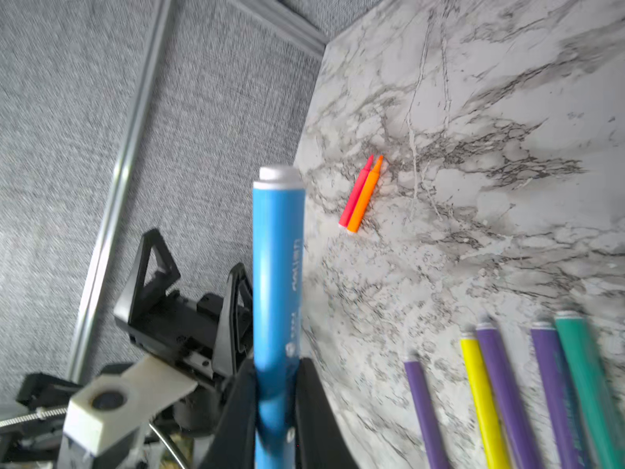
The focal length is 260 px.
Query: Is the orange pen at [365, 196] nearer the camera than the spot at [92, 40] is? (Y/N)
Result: Y
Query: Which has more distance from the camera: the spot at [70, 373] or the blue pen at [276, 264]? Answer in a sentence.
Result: Of the blue pen at [276, 264] and the spot at [70, 373], the one with the larger depth is the spot at [70, 373].
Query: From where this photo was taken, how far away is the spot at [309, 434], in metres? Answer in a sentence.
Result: Relative to the camera, the spot at [309, 434] sits at a depth of 0.064 metres.
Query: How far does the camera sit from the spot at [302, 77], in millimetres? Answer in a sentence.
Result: The spot at [302, 77] lies at roughly 743 millimetres from the camera.
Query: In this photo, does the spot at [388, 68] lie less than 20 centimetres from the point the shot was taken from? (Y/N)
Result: N
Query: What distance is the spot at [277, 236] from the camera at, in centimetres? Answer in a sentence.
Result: The spot at [277, 236] lies at roughly 6.9 centimetres from the camera.
